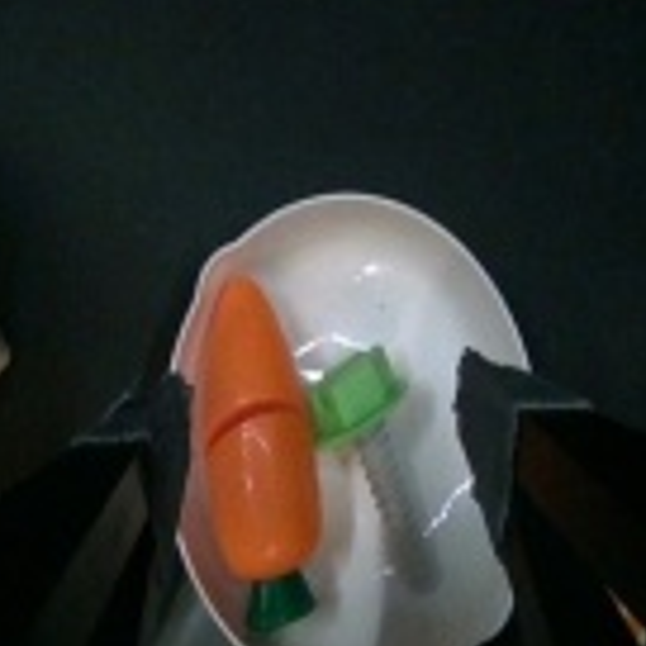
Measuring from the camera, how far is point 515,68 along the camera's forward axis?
25.8 centimetres

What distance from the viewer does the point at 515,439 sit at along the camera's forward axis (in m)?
0.120

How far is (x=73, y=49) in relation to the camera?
240 millimetres

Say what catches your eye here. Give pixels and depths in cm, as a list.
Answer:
- bowl (396, 258): 23.6 cm
- carrot (258, 448): 21.5 cm

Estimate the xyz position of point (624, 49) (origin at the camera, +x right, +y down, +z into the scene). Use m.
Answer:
(0.105, -0.072, 0.264)

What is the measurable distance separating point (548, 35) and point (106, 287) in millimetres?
163

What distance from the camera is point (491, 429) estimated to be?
0.427ft

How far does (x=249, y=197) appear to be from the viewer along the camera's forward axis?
0.239 meters

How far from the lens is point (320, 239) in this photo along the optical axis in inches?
9.11

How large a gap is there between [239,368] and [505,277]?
0.090 meters

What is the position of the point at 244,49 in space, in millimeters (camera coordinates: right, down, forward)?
(-26, -68, 247)

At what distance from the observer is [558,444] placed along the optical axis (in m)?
0.108

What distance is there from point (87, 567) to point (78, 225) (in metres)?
0.160

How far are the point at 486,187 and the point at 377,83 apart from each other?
0.045m

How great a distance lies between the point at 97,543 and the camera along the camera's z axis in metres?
0.090
